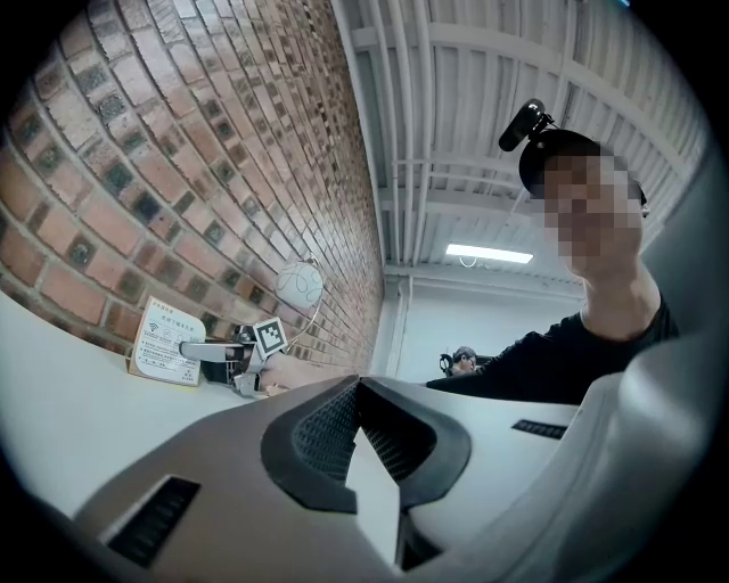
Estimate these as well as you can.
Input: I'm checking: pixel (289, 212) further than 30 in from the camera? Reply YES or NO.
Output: NO
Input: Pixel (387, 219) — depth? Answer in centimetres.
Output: 225.3 cm
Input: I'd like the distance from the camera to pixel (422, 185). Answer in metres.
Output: 1.461 m
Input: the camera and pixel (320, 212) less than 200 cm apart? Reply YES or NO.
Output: YES
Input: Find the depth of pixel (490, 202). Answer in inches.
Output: 65.0 in
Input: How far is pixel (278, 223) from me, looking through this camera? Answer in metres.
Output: 0.489 m
